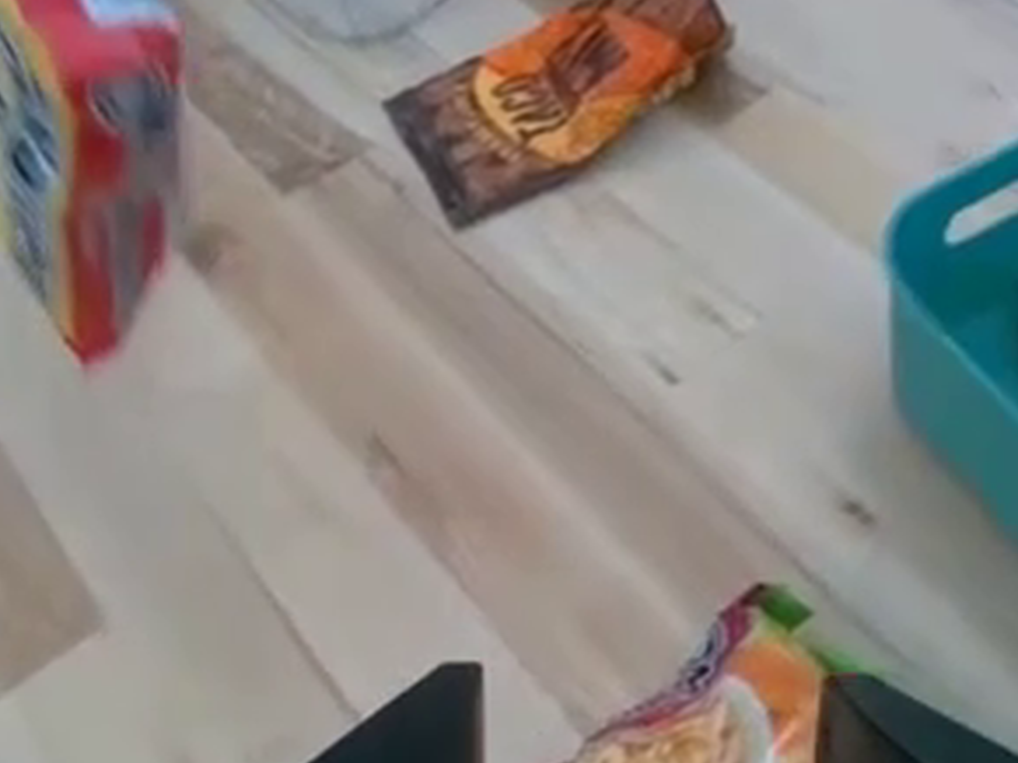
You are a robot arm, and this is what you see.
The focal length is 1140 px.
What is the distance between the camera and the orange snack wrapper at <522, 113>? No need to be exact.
42 cm
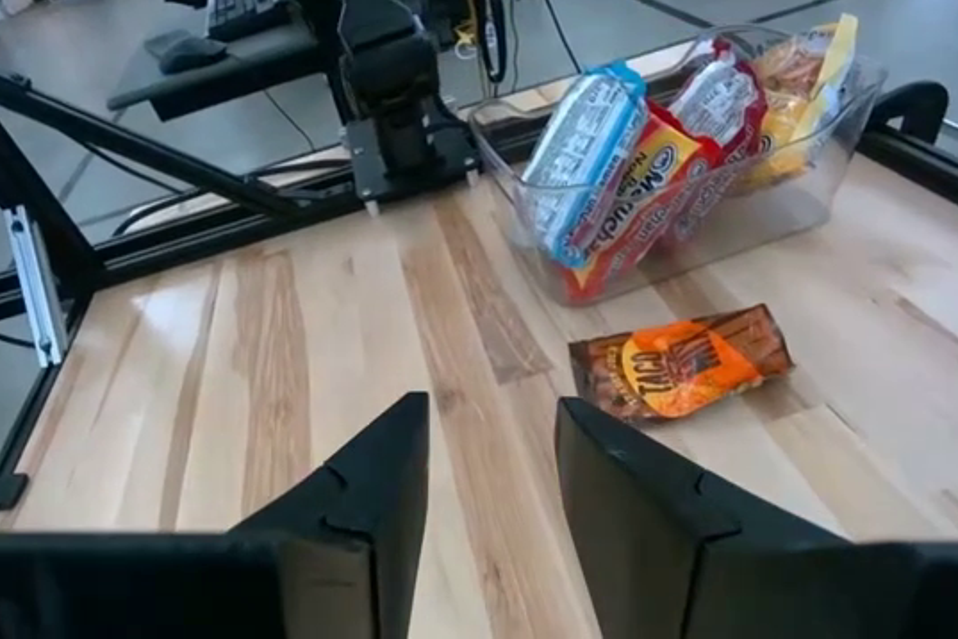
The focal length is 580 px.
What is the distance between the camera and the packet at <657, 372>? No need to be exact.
36 cm
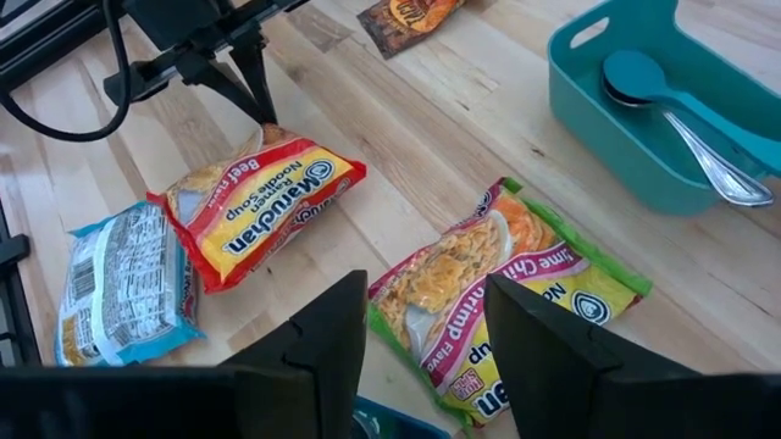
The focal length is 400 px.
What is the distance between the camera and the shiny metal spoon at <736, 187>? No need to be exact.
21 cm
